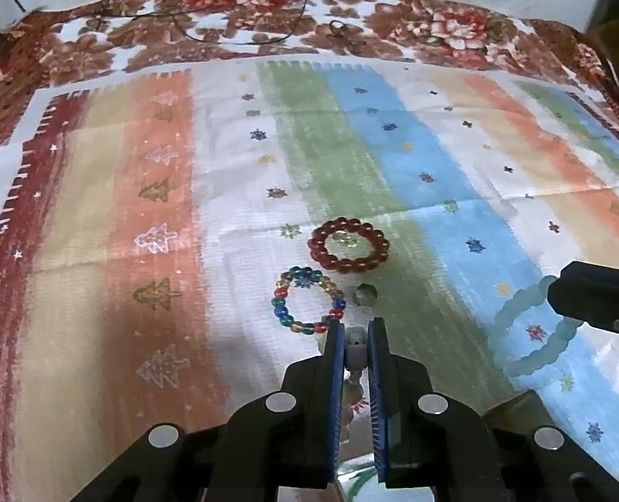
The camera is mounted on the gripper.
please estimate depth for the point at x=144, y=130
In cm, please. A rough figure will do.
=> 46cm
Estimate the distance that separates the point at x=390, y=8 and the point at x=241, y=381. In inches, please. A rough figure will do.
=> 38in
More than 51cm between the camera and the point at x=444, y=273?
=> No
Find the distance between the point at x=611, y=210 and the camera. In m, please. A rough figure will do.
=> 0.46m
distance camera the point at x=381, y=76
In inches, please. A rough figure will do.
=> 25in
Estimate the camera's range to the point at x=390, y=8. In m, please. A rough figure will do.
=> 0.83m
